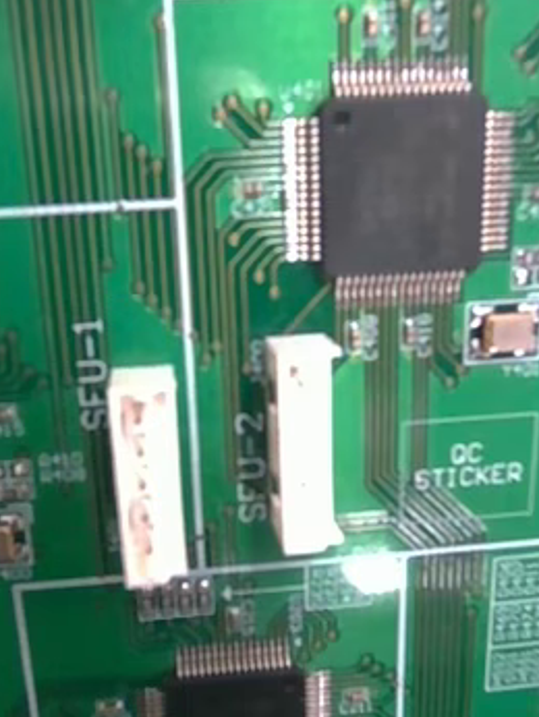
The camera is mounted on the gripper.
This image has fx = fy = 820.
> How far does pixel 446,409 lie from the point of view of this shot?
The depth is 5.4 centimeters.
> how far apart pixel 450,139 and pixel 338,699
It's about 3.8 centimeters.
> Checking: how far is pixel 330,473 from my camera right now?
Close to 5.3 centimeters.
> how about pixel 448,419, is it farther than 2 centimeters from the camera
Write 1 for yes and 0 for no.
1
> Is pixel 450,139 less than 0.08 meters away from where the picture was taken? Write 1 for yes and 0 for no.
1
